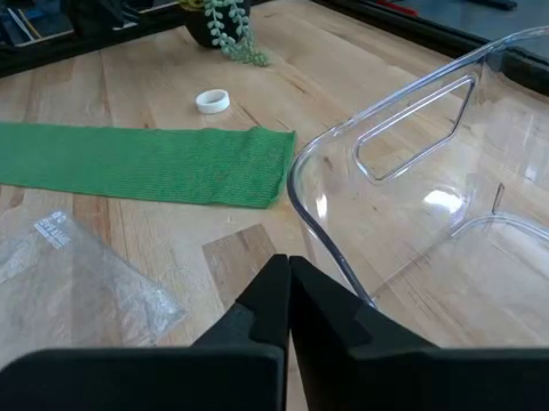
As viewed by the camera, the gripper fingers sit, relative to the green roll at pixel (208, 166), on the right.
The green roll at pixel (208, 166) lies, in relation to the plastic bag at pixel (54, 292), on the right side of it in the image.
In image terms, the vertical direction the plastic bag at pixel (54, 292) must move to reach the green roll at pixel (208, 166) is up.
